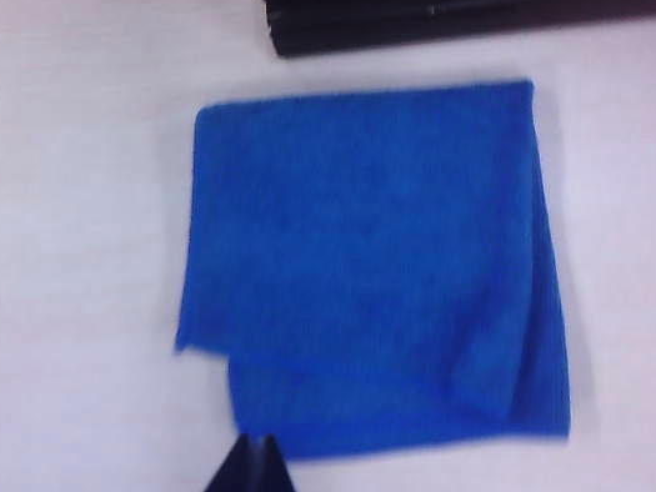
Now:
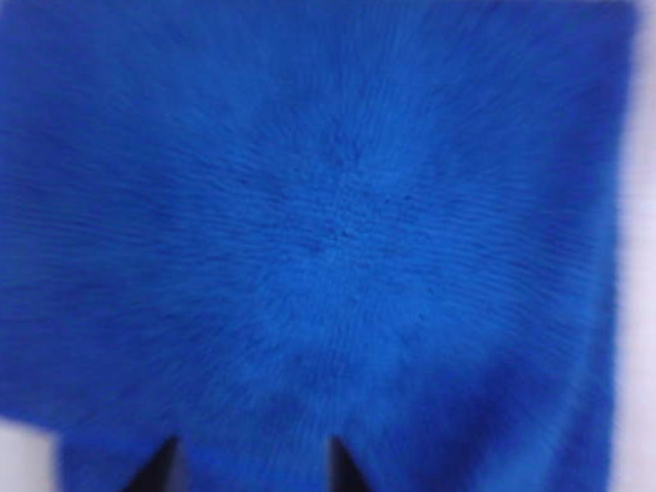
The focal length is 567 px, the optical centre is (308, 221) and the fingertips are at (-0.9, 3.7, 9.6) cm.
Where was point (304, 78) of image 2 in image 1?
[353, 140]
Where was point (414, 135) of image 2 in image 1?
[415, 163]
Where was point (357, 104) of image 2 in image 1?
[383, 151]
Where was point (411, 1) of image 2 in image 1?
[404, 95]
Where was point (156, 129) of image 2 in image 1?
[280, 175]
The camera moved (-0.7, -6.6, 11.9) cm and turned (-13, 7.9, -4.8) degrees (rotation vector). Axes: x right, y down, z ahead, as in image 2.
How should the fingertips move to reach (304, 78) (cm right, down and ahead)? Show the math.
Same point in image 1: (353, 140)
Lens distortion: small
Corrected for the turn = (353, 140) rotated by (13, -7.9, 4.8) degrees = (287, 3)
Parallax in y = 3 − 78 = -75 px
Pixels from centre = 3 − 221 = -218 px
Depth = (focal length × move down − pixels from centre × move ahead) / parallax = (567 × (-6.6) − (-218) × 11.9) / (-75) = (-3742.2 − (-2594.2)) / (-75) = -1148 / (-75) = 15.3 cm
Right of the camera = (x − centre x) × depth / focal length = (304 − 308) × 15.3 / 567 = -0.1 cm
Down from the camera = (y − centre y) × depth / focal length = (78 − 221) × 15.3 / 567 = -3.9 cm
From the fingertips = (right, down, depth) − fingertips = (-0.1, -3.9, 15.3) − (-0.9, 3.7, 9.6) = (0.8, -7.6, 5.7) cm
Would the fingertips close on that exact spot? no
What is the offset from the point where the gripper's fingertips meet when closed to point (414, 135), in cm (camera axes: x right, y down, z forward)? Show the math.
Same point in image 1: (415, 163)
Lens distortion: small
Corrected for the turn = (415, 163) rotated by (13, -7.9, 4.8) degrees = (349, 36)
Parallax in y = 36 − 135 = -99 px
Pixels from centre = 36 − 221 = -185 px
Depth = (focal length × move down − pixels from centre × move ahead) / parallax = (567 × (-6.6) − (-185) × 11.9) / (-99) = (-3742.2 − (-2201.5)) / (-99) = -1540.7 / (-99) = 15.6 cm
Right of the camera = (x − centre x) × depth / focal length = (414 − 308) × 15.6 / 567 = 2.9 cm
Down from the camera = (y − centre y) × depth / focal length = (135 − 221) × 15.6 / 567 = -2.4 cm
From the fingertips = (right, down, depth) − fingertips = (2.9, -2.4, 15.6) − (-0.9, 3.7, 9.6) = (3.8, -6.1, 6.0) cm
Would the fingertips close on that exact spot? no
